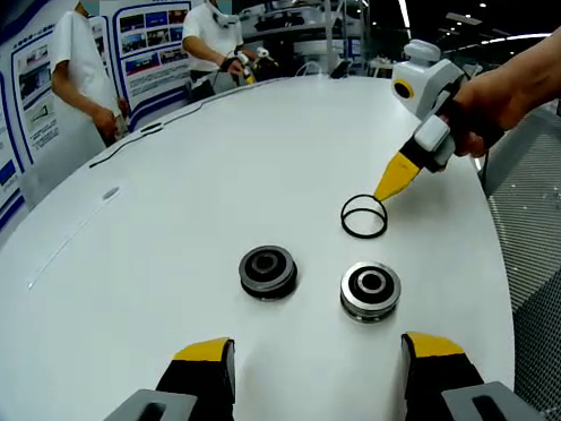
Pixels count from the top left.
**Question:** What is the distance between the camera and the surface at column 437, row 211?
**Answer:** About 0.217 m

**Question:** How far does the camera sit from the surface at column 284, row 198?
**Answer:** About 0.269 m

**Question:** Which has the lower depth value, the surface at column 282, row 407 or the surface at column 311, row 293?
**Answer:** The surface at column 282, row 407

